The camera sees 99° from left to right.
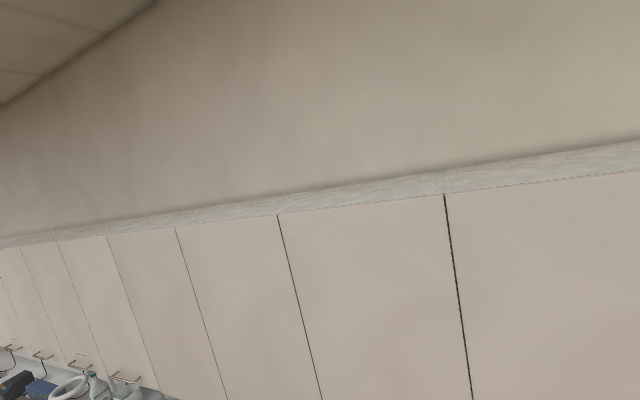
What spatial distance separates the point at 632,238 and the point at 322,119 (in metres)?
0.77

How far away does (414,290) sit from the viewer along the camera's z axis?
1.931 feet

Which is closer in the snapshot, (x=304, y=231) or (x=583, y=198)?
(x=583, y=198)

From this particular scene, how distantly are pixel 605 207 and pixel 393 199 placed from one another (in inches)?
12.92

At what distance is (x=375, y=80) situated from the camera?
0.84 m

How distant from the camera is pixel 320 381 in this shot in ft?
2.49

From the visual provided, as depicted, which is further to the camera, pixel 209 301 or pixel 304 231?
pixel 209 301

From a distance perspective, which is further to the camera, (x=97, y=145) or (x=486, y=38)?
(x=97, y=145)

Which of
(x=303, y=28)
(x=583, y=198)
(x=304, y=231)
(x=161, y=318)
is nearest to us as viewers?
(x=583, y=198)

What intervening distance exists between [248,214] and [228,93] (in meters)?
0.55

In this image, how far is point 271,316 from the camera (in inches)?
30.52

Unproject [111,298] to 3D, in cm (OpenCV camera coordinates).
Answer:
(-83.9, 39.7, 110.6)

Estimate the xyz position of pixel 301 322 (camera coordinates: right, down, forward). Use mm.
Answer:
(-50, 328, 736)

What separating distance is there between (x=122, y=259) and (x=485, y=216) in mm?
1160

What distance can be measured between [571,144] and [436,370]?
2.115 feet

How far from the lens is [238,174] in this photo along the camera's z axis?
1.13 meters

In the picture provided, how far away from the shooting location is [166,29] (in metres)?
1.11

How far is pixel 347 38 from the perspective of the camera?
843 mm

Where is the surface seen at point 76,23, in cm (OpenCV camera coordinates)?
(-99.8, -72.4, 112.7)

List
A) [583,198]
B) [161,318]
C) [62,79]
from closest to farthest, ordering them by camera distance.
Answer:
[583,198] < [161,318] < [62,79]

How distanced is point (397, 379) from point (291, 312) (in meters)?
0.30

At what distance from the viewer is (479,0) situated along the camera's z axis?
697mm

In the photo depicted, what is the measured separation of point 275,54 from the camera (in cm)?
94.7
